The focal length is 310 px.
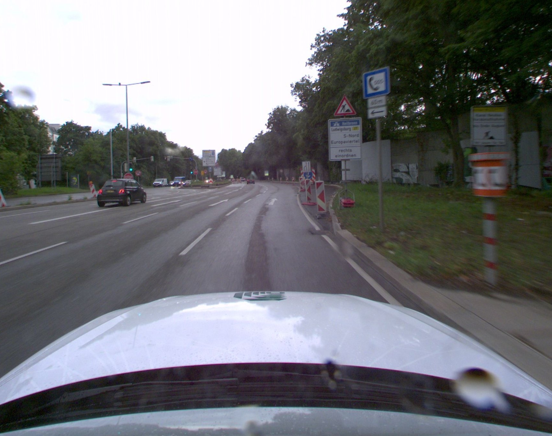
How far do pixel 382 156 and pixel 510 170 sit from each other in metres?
14.2

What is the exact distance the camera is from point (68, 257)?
5811 millimetres

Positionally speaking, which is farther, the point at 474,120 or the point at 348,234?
the point at 474,120

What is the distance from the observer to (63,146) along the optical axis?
71164 mm

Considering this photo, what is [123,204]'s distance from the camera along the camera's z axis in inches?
617

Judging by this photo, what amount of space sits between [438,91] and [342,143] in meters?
6.55

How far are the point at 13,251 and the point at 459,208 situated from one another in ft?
37.4

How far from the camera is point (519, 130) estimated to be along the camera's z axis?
14.9 metres

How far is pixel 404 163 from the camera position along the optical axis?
28.3 metres

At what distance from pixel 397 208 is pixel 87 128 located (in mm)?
84814

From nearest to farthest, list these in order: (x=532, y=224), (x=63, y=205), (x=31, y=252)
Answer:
(x=31, y=252)
(x=532, y=224)
(x=63, y=205)

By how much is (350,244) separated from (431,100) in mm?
11876

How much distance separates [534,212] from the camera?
8968 millimetres

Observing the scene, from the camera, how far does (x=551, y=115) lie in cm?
1438

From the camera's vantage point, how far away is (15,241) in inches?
282

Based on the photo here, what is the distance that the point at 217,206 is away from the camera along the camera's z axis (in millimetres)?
15175

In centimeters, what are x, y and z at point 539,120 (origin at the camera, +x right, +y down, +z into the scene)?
(1249, -465, 1529)

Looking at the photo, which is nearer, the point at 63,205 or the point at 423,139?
the point at 63,205

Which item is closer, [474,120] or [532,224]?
[532,224]

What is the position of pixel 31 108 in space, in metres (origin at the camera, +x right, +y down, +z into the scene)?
(-47.06, -20.52, 54.49)

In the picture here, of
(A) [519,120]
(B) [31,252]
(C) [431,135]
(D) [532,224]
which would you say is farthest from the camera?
(C) [431,135]

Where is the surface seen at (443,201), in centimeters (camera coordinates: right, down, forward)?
(606, -66, 1189)

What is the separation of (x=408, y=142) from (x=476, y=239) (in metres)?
23.6
